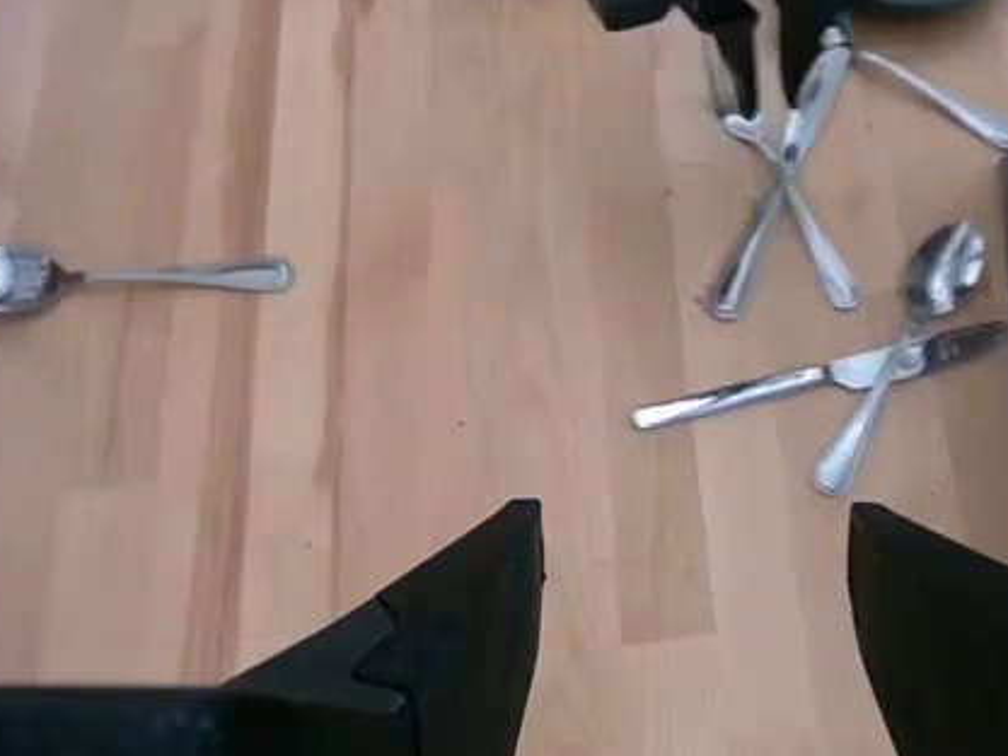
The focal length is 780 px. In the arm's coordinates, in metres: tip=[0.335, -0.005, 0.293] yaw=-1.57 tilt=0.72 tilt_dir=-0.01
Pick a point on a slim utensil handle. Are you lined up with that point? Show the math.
Slim utensil handle: at (726, 399)
Spot straight below the gripper: (638, 643)
Offset right in the image ≈ 0.049 m
Offset up in the image ≈ 0.127 m
Image right, in the arm's axes = (cos(yaw), sin(yaw)) = (cos(-1.57), sin(-1.57)) = (0.001, -1.000)
Image up, in the arm's axes = (-sin(yaw), cos(yaw)) = (1.000, 0.001)
Move = offset right * image right + offset up * image up = 0.049 * (0.001, -1.000) + 0.127 * (1.000, 0.001) = (0.127, -0.049) m
Goal = tip + move = (0.335, -0.005) + (0.127, -0.049) = (0.462, -0.054) m
Length of the move = sqrt(0.127^2 + (-0.049)^2) = 0.136 m
Lined up (within 0.02 m)? 0.136 >= 0.02, so no
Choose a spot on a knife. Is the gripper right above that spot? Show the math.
Knife: at (963, 344)
Spot straight below the gripper: (638, 643)
Offset right in the image ≈ 0.188 m
Offset up in the image ≈ 0.165 m
Image right, in the arm's axes = (cos(yaw), sin(yaw)) = (cos(-1.57), sin(-1.57)) = (0.001, -1.000)
Image up, in the arm's axes = (-sin(yaw), cos(yaw)) = (1.000, 0.001)
Move = offset right * image right + offset up * image up = 0.188 * (0.001, -1.000) + 0.165 * (1.000, 0.001) = (0.165, -0.188) m
Goal = tip + move = (0.335, -0.005) + (0.165, -0.188) = (0.500, -0.193) m
Length of the move = sqrt(0.165^2 + (-0.188)^2) = 0.250 m
Lined up (within 0.02 m)? 0.250 >= 0.02, so no
